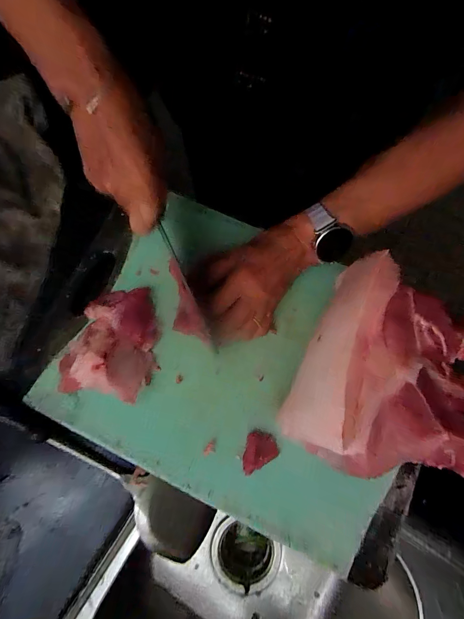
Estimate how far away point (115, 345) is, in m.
0.307
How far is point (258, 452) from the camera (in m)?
0.302
